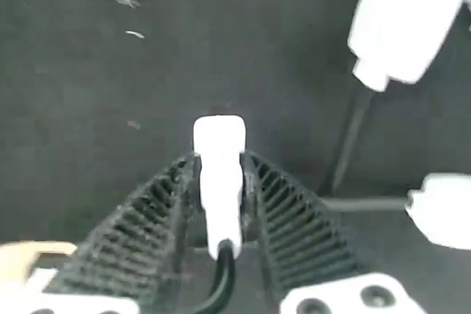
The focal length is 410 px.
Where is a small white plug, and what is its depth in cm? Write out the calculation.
Position in the image: (218, 150)
Endpoints: (200, 187), (242, 187)
Apparent size = 242 - 200 = 42 px
Physical size ≈ 1.2 cm
Distance = focal length × physical size / apparent size = 410 × 1.2 / 42 = 11.7 cm
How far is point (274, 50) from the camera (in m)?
0.168
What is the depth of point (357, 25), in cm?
16.4
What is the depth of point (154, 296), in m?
0.079
